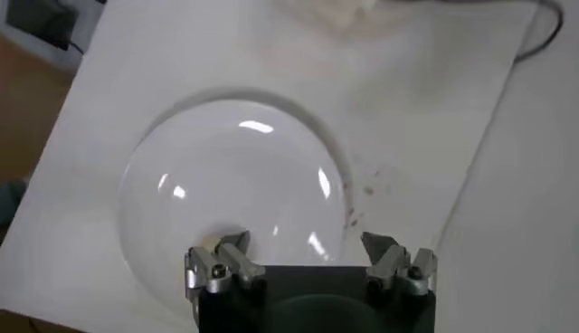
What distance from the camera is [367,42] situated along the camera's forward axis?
454 millimetres

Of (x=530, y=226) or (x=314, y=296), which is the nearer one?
(x=314, y=296)

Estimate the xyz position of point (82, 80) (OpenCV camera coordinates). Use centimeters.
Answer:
(-28.3, -11.7, 39.5)

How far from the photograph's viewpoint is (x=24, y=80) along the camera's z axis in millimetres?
985

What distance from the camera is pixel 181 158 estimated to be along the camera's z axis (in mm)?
416

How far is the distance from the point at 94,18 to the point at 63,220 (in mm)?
703

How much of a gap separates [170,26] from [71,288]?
1.281ft

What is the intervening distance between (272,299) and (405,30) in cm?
46.7

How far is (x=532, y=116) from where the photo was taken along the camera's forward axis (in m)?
0.505

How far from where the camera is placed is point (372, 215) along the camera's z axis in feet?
1.564

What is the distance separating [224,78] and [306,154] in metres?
0.160

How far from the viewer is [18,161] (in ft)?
3.289

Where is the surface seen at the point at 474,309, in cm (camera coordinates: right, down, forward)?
(31.9, 24.9, 51.6)

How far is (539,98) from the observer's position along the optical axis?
50.5 centimetres

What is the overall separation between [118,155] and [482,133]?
1.864 feet

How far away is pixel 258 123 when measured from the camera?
41.7 cm

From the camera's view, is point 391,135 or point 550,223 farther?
point 550,223

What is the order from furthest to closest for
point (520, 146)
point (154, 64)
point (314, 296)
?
point (520, 146), point (154, 64), point (314, 296)

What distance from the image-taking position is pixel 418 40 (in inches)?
18.38

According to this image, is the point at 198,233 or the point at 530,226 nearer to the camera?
the point at 198,233

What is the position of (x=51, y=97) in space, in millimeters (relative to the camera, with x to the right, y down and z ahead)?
(-826, -241, 1002)

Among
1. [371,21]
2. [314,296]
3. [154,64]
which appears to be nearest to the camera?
[314,296]

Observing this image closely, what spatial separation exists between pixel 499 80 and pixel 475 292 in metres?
0.365
